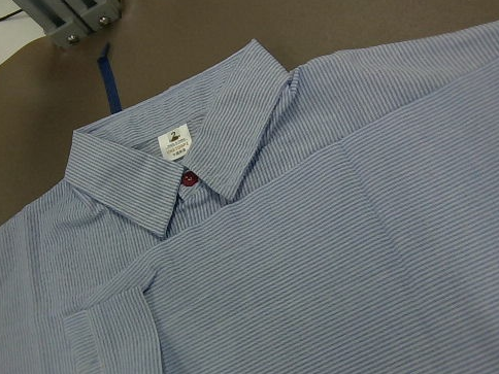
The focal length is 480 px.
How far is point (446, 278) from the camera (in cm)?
27.0
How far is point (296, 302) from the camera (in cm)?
29.7
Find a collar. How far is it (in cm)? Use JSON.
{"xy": [235, 93], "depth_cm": 34.6}
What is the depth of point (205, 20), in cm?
39.1
